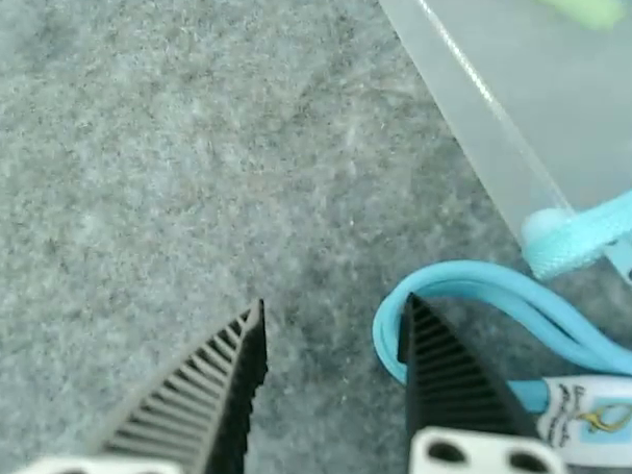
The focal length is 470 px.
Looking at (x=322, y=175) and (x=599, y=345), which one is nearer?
(x=599, y=345)

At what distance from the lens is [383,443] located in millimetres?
139

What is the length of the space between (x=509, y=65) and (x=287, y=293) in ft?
0.364

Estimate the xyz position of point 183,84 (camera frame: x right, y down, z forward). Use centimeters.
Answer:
(-5.2, -5.9, 18.4)

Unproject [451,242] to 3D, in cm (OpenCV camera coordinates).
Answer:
(4.4, 0.2, 15.2)

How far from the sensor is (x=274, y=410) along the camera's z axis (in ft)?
0.478

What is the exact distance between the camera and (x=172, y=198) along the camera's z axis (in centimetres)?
17.0

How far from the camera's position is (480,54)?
169mm

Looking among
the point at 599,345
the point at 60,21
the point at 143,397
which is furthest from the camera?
the point at 60,21

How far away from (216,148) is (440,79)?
0.278 ft

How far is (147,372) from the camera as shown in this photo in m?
0.154

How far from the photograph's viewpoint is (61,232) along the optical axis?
0.172m

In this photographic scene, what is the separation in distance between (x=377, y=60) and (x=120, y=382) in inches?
5.67

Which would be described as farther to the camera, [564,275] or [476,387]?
[564,275]

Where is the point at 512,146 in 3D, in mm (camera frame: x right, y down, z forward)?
(66, -30, 158)

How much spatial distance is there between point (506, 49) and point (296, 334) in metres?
0.124

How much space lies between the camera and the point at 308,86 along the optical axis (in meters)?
0.175

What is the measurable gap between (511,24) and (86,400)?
0.644 ft

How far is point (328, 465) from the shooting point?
0.458 ft

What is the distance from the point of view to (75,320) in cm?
16.2

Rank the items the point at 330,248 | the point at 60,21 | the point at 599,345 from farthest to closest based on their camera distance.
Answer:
1. the point at 60,21
2. the point at 330,248
3. the point at 599,345

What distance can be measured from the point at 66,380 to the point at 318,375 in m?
0.085

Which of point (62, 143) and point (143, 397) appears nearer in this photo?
point (143, 397)
